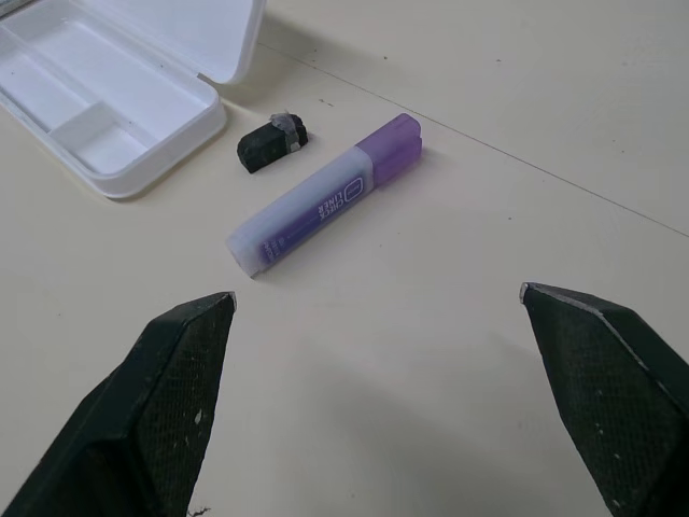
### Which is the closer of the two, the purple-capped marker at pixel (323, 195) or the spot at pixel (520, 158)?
purple-capped marker at pixel (323, 195)

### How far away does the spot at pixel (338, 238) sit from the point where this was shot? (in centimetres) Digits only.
21.0

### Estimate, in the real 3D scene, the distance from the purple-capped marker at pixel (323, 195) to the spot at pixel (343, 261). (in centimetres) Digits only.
3.3

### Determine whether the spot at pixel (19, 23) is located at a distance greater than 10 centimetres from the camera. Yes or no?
yes

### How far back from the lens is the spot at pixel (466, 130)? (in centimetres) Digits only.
24.5

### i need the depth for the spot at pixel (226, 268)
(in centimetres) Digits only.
20.4

